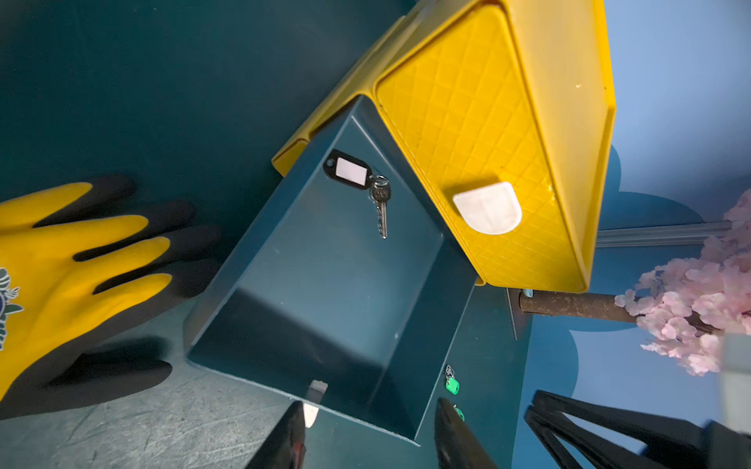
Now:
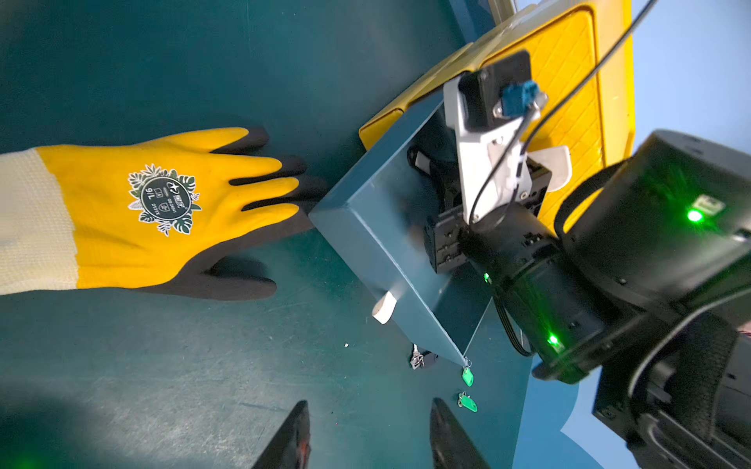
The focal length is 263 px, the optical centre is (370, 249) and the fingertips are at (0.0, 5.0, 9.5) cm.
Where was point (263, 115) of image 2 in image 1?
[125, 152]
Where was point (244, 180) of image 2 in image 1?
[93, 252]
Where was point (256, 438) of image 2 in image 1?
out of view
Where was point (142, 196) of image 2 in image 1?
out of view
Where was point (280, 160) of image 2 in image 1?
[146, 214]
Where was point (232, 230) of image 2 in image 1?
[73, 327]
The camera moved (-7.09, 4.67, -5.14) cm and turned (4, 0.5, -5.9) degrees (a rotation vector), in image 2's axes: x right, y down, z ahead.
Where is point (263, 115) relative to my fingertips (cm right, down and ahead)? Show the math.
In image 1: (125, 152)
Lens distortion: small
Without the rotation = (125, 152) rotated by (-4, -0.5, 5.9) degrees = (137, 148)
Disparity in x = 137 − 263 = -126 px
Pixels from centre = 137 − 370 = -233 px
Depth = (focal length × move right − pixels from centre × move ahead) ÷ disparity = (263 × (-7.09) − (-233) × (-5.14)) ÷ (-126) = (-1864.67 − 1197.62) ÷ (-126) = -3062.29 ÷ (-126) = 24.3 cm
Right of the camera ≈ -10.0 cm
Down from the camera ≈ -11.6 cm
From the fingertips = (right, down, depth) − fingertips = (-10.0, -11.6, 24.3) − (0.0, 5.0, 9.5) = (-10.0, -16.6, 14.8) cm
Between the fingers? no
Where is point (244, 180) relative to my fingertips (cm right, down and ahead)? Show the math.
In image 1: (93, 252)
Lens distortion: small
Without the rotation = (93, 252) rotated by (-4, -0.5, 5.9) degrees = (88, 242)
Disparity in x = 88 − 244 = -156 px
Pixels from centre = 88 − 370 = -282 px
Depth = (focal length × move right − pixels from centre × move ahead) ÷ disparity = (263 × (-7.09) − (-282) × (-5.14)) ÷ (-156) = (-1864.67 − 1449.48) ÷ (-156) = -3314.15 ÷ (-156) = 21.2 cm
Right of the camera ≈ -10.2 cm
Down from the camera ≈ -5.2 cm
From the fingertips = (right, down, depth) − fingertips = (-10.2, -5.2, 21.2) − (0.0, 5.0, 9.5) = (-10.2, -10.2, 11.7) cm
Between the fingers? no
